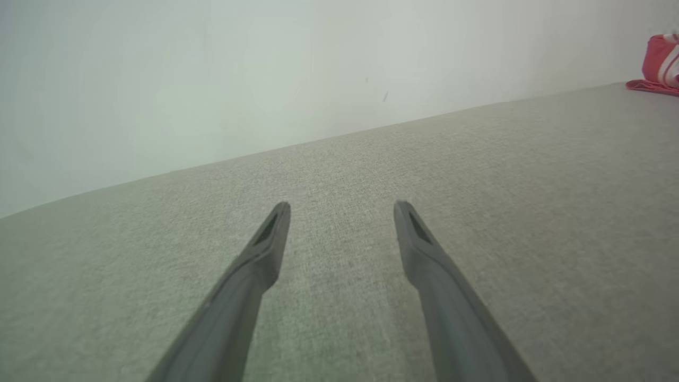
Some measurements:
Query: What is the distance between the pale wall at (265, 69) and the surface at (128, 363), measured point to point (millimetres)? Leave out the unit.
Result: 417
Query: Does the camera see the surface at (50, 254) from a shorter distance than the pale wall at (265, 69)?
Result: Yep.
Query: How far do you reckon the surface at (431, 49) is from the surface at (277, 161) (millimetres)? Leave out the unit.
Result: 374
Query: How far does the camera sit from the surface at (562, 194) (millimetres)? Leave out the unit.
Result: 161
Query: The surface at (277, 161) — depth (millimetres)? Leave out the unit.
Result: 274
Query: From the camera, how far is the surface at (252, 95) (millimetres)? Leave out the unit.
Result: 428
